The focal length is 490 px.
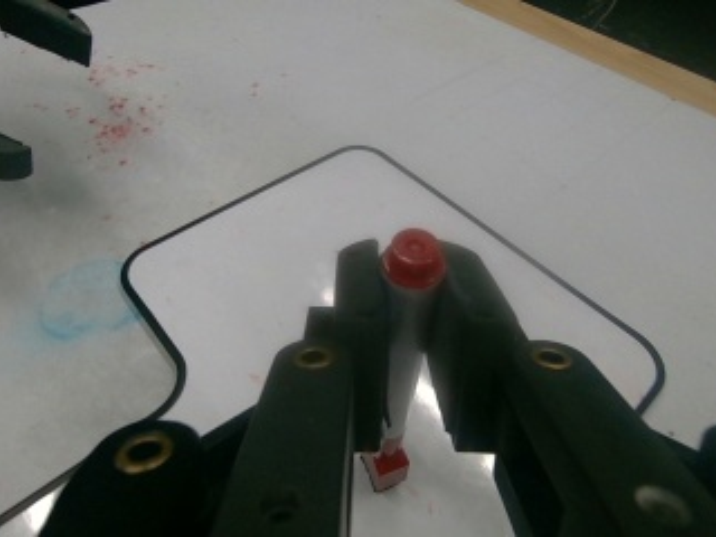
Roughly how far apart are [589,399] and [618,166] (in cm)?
28.2

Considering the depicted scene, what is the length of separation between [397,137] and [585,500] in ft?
0.915

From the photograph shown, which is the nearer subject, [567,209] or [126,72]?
[567,209]

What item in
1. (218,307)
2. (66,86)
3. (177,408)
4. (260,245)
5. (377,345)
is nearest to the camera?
(377,345)

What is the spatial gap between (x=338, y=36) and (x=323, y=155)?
0.156 m

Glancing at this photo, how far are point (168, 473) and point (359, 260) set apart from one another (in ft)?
0.178

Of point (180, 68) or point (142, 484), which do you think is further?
point (180, 68)

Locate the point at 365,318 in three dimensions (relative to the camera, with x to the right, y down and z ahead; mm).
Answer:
(1, 8, 80)

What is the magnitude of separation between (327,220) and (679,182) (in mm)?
216

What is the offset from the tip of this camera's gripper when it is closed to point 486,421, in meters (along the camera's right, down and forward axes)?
(0.011, 0.019, -0.033)

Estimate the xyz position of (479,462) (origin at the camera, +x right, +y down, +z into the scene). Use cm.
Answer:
(4.5, 7.1, 17.7)

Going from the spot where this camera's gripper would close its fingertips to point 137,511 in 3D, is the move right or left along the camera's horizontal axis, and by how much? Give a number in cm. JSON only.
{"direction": "left", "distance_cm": 3.3}

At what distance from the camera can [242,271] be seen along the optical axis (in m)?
0.229

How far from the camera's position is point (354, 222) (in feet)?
0.832

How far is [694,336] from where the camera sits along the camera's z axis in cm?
22.0

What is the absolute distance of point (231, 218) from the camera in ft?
0.828

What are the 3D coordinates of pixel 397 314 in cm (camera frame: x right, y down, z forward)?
(0.8, 0.9, 9.4)

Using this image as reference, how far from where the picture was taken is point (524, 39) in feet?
1.333

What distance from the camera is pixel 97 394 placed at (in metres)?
0.192

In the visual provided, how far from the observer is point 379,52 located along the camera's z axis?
378 millimetres

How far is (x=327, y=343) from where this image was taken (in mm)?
76

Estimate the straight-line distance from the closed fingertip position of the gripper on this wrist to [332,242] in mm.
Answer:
135

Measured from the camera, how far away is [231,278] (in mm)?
227

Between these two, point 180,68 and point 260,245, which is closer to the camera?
point 260,245

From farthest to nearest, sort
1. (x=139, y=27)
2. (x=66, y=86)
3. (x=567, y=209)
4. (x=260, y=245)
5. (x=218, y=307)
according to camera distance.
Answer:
(x=139, y=27) → (x=66, y=86) → (x=567, y=209) → (x=260, y=245) → (x=218, y=307)

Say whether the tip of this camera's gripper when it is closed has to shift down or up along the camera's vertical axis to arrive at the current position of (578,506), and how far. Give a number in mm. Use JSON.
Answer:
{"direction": "down", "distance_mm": 19}

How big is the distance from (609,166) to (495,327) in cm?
27.0
